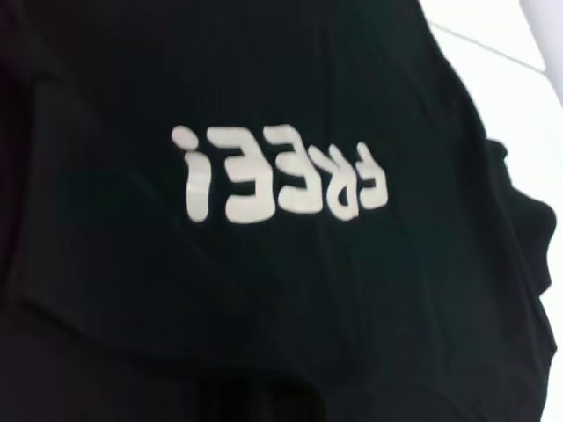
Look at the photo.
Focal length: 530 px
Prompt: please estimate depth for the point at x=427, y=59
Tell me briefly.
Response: Estimated at 502 millimetres.

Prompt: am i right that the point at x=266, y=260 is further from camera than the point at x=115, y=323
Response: Yes

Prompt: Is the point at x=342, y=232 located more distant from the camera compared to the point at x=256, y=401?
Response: Yes

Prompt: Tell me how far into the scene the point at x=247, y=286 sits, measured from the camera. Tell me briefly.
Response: Around 256 millimetres.

